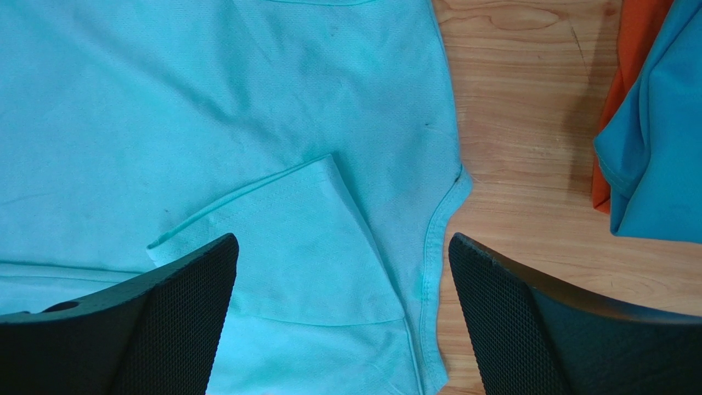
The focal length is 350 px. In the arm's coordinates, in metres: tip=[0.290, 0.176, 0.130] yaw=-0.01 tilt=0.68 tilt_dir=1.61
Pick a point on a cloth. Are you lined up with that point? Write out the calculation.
Cloth: pixel (649, 140)
Where the gripper would land if it went straight down: (354, 188)
Offset right in the picture ≈ 0.165 m
Offset up in the picture ≈ 0.036 m
Picture right, in the arm's axes = (cos(yaw), sin(yaw)) = (cos(-0.01), sin(-0.01)) = (1.000, -0.010)
Picture up, in the arm's axes = (-sin(yaw), cos(yaw)) = (0.010, 1.000)
Move = offset right * picture right + offset up * picture up = 0.165 * (1.000, -0.010) + 0.036 * (0.010, 1.000) = (0.165, 0.034) m
Target = tip + move = (0.290, 0.176) + (0.165, 0.034) = (0.455, 0.210) m
Distance to move = sqrt(0.165^2 + 0.034^2) = 0.168 m
Lined up (within 0.02 m)? 0.168 >= 0.02, so no
